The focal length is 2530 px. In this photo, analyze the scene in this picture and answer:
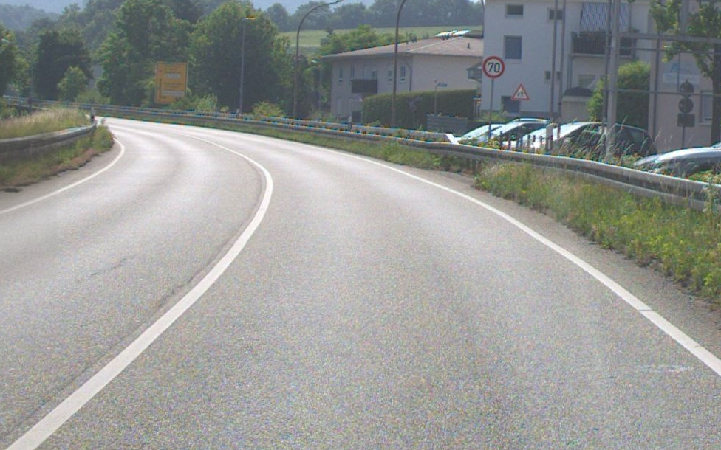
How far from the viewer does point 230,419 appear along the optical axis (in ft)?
41.1

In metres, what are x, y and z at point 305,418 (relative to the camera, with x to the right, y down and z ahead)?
(-0.27, 0.95, 12.53)

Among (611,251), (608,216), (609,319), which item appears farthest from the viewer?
(608,216)

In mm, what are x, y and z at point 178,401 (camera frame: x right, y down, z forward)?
(-941, 910, 13213)

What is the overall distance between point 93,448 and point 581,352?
17.4 ft

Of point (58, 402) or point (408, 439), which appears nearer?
point (408, 439)

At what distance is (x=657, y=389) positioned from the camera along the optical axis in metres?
14.1

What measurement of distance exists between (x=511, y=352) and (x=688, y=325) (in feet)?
8.46

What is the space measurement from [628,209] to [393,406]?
19.0 metres

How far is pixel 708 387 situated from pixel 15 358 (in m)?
4.28

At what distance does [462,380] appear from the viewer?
14352mm

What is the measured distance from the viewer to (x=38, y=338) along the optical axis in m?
16.8

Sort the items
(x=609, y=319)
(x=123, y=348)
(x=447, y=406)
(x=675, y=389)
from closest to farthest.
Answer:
1. (x=447, y=406)
2. (x=675, y=389)
3. (x=123, y=348)
4. (x=609, y=319)

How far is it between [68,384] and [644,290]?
8.49 meters

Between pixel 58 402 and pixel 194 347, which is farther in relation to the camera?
pixel 194 347

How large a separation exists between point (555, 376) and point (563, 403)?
1.34 metres

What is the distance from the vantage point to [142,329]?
57.1ft

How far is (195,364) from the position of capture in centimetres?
1507

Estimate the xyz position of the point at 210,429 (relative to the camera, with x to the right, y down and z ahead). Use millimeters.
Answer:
(-717, 970, 12164)

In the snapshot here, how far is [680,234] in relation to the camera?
2518 cm

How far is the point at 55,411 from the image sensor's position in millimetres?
12838

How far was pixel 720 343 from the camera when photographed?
16.7 m

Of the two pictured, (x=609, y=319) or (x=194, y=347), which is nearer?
(x=194, y=347)
